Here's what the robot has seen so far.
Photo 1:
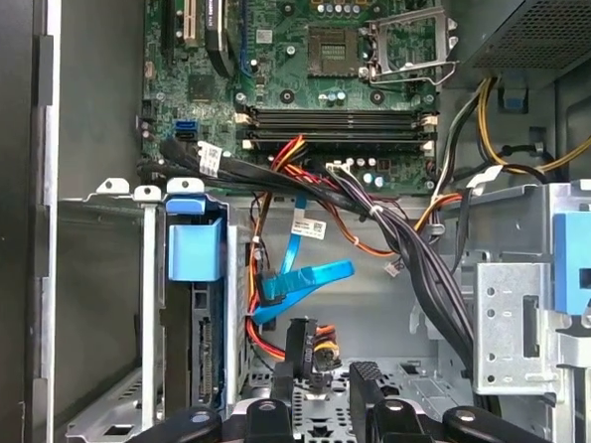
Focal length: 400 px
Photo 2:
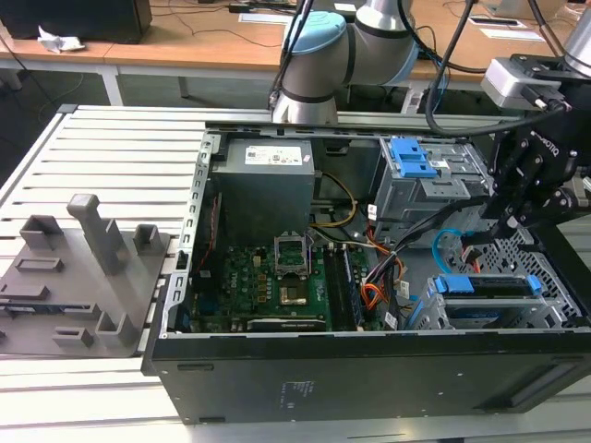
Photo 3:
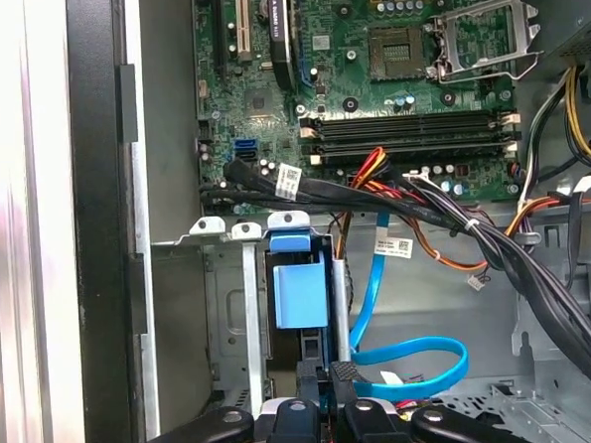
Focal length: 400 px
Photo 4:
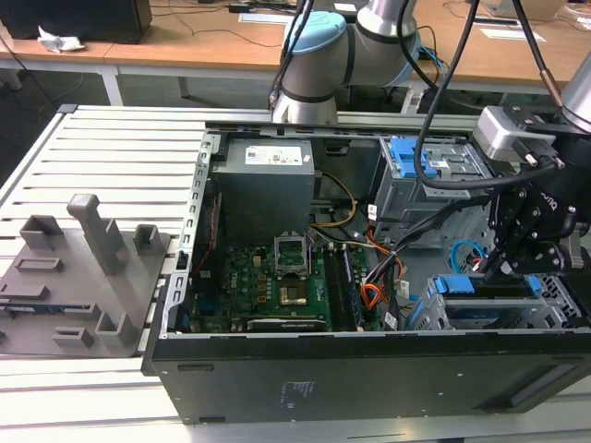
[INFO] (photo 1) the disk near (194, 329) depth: 18.7cm.
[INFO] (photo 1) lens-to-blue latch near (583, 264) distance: 17.0cm.
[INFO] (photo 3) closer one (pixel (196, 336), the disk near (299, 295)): The disk near (299, 295).
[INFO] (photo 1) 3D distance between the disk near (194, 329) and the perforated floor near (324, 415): 11.6cm.
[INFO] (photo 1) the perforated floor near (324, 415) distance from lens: 24.8cm.
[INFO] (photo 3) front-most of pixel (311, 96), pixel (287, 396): Pixel (287, 396).
